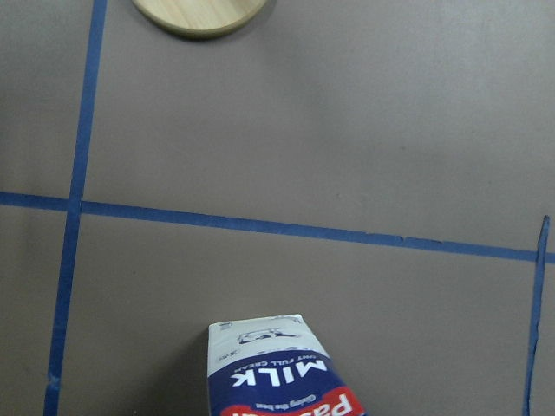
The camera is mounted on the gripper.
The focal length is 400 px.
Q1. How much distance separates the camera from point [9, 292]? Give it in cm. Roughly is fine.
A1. From the lens, point [9, 292] is about 30 centimetres away.

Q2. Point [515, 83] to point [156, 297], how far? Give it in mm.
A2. Measured in 3D, the distance from point [515, 83] to point [156, 297] is 361 millimetres.

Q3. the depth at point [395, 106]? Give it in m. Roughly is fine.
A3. The z-distance from the camera to point [395, 106] is 0.34 metres.

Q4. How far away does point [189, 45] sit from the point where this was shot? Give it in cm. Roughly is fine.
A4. Along the camera's viewing axis, point [189, 45] is 32 centimetres out.

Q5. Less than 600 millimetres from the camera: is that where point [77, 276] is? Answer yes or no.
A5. yes

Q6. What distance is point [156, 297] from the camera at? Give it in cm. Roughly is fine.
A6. From where the picture was taken, point [156, 297] is about 31 centimetres away.

